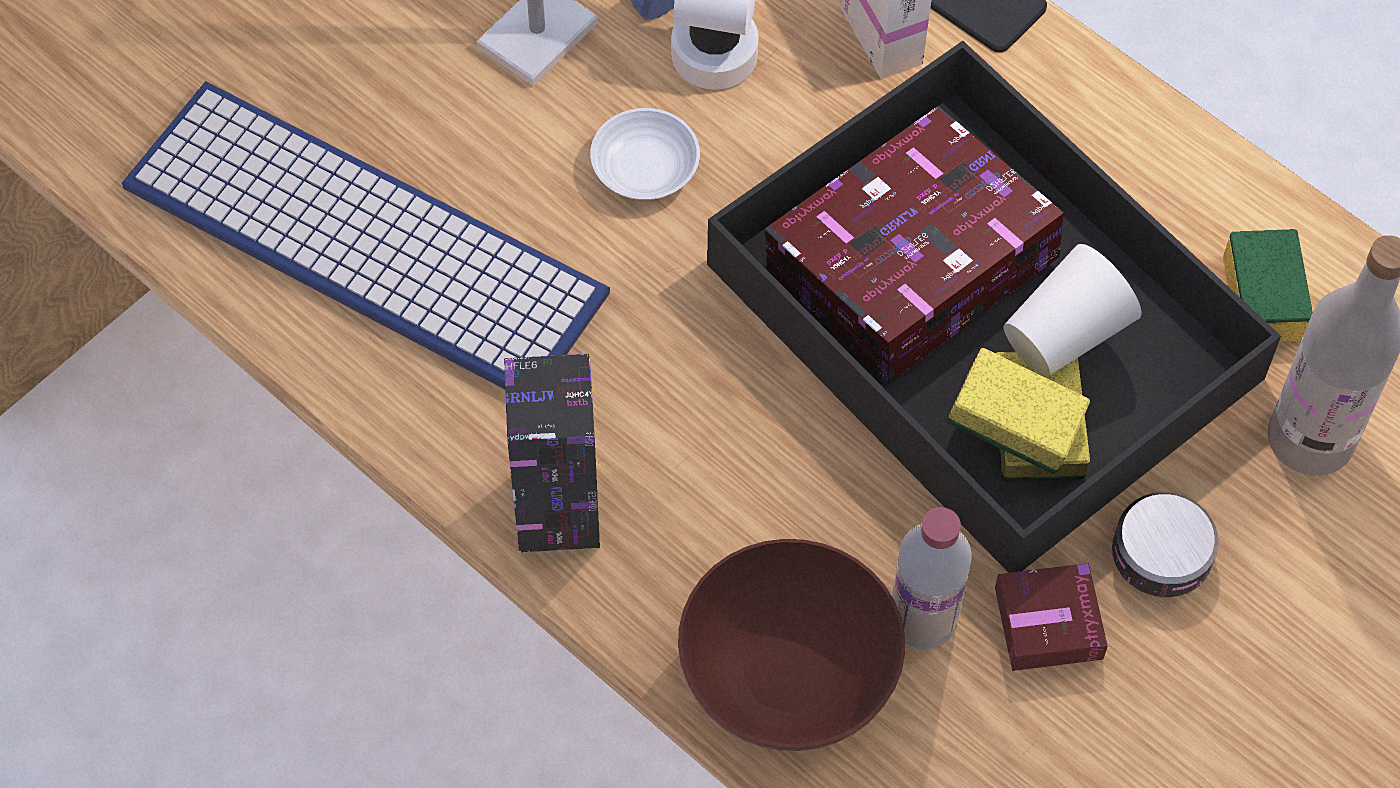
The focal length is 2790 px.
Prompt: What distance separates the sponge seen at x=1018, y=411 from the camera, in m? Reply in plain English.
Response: Looks like 2.33 m.

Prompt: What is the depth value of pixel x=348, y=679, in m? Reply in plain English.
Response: It's 3.23 m away.

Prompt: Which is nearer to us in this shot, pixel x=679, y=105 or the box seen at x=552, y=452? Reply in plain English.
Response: It looks like the box seen at x=552, y=452 is nearer.

